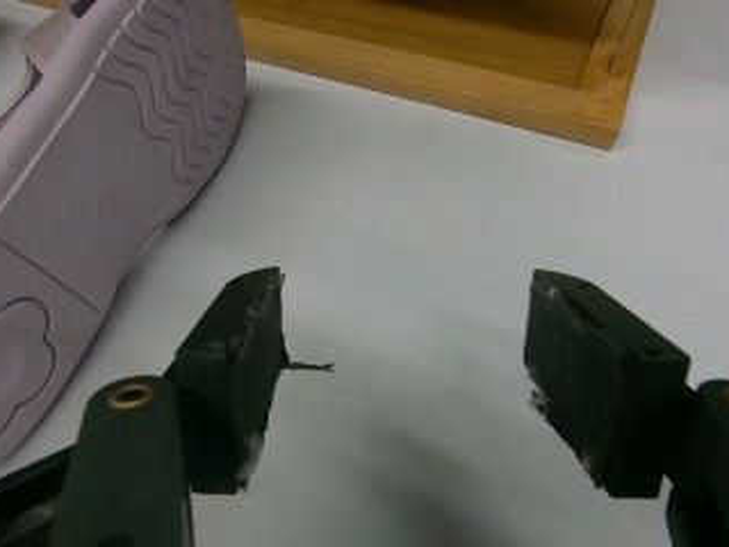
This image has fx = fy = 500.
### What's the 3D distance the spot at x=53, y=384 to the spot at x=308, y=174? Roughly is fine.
Approximately 11 centimeters

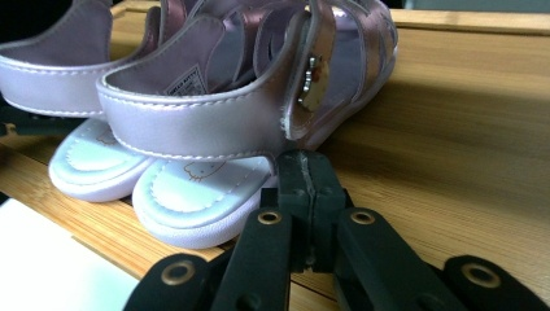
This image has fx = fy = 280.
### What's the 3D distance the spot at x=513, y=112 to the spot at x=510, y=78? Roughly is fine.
Approximately 3 centimeters

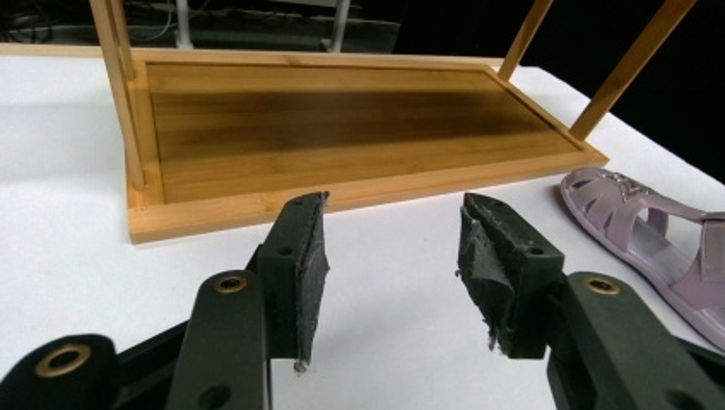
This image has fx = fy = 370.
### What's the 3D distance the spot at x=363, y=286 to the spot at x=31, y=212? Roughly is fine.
Approximately 19 centimeters

